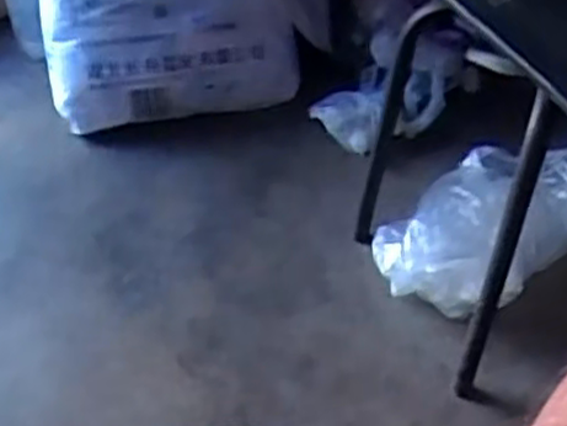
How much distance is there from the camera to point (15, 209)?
1338 mm

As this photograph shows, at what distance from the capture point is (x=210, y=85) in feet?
5.314

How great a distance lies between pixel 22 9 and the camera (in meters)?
1.655

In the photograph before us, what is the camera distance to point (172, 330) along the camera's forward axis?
114.1 centimetres

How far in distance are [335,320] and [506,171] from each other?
0.358 meters

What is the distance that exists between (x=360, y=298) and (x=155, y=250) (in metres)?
0.324

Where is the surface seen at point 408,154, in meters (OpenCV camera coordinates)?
(0.223, -0.104, 1.547)

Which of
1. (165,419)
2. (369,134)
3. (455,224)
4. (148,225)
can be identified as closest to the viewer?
(165,419)

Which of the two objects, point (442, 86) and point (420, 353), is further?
point (442, 86)

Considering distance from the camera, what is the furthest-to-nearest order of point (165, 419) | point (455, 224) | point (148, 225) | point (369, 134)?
point (369, 134) → point (148, 225) → point (455, 224) → point (165, 419)

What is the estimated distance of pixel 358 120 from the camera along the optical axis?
153.6cm

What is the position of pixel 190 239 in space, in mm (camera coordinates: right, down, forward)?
(-141, 40, 1345)

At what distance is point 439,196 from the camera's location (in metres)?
1.190

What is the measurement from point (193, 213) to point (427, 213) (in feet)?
1.397

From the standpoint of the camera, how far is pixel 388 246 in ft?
4.027

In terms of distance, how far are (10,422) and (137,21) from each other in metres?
0.784

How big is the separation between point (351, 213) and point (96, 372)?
485mm

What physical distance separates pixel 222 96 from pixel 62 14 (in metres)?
0.312

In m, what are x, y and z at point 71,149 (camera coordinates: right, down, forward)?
(-0.340, -0.102, 1.443)

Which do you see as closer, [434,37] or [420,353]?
[420,353]

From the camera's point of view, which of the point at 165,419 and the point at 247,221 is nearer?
the point at 165,419

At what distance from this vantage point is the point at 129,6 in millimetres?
1574

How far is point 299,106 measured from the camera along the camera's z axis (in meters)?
1.662
